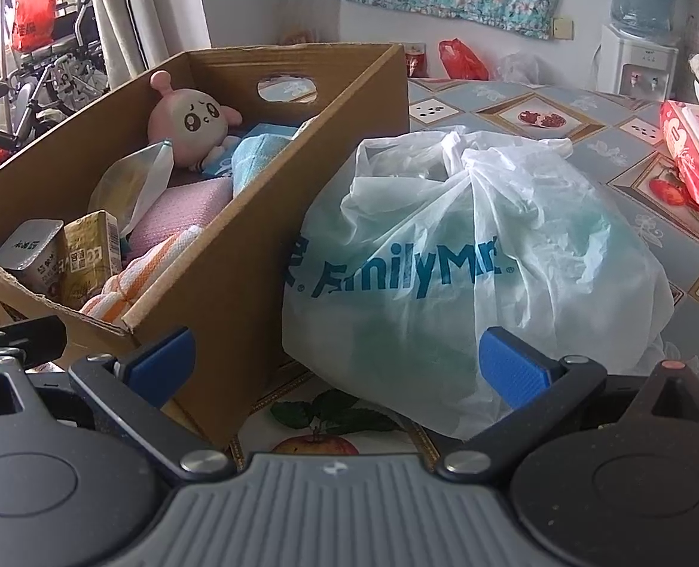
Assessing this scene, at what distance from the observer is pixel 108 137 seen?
0.424m

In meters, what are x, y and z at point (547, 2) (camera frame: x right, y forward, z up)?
(0.819, 1.415, 1.104)

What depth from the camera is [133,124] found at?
45.5 centimetres

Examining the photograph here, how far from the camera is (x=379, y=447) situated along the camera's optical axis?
0.785 feet

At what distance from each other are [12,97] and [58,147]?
181.9 cm

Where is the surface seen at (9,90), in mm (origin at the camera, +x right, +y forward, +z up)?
(-1524, 1433, 809)

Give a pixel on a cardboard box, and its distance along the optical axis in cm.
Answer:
(222, 293), 20.7 cm

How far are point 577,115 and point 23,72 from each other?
2211 mm

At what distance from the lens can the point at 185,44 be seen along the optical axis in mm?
1476

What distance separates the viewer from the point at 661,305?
209 mm

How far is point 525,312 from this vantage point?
7.86 inches

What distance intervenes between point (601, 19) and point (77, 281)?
1951mm

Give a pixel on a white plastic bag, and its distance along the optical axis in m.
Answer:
(473, 257), 0.212 m

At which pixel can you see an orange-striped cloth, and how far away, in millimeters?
[133,281], 267 millimeters

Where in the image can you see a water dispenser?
(641,12)

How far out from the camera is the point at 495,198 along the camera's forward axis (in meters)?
0.219

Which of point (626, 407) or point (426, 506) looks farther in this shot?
point (626, 407)

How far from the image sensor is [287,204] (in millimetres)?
246

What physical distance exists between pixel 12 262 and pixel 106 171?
0.511ft

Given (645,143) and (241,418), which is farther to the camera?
(645,143)

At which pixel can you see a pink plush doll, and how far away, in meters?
(195,119), 0.461 meters

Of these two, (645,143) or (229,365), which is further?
(645,143)
